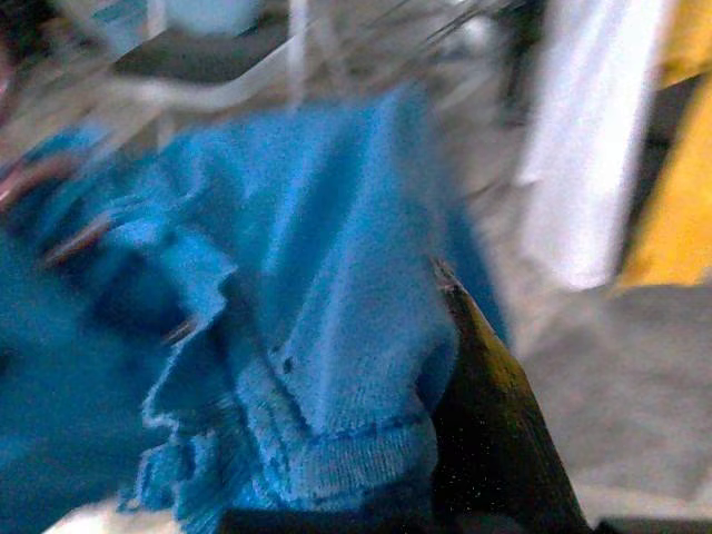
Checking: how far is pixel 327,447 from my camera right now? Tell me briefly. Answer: Pixel 327,447 sits 2.4 inches from the camera.
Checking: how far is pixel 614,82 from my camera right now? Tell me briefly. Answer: Pixel 614,82 sits 23.1 inches from the camera.
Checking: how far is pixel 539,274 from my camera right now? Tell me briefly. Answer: Pixel 539,274 sits 36.5 inches from the camera.
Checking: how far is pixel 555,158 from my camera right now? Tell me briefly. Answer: Pixel 555,158 sits 28.7 inches from the camera.
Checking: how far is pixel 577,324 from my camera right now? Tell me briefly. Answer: Pixel 577,324 sits 33.6 inches from the camera.
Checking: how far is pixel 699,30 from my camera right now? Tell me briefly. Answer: Pixel 699,30 sits 18.2 inches from the camera.
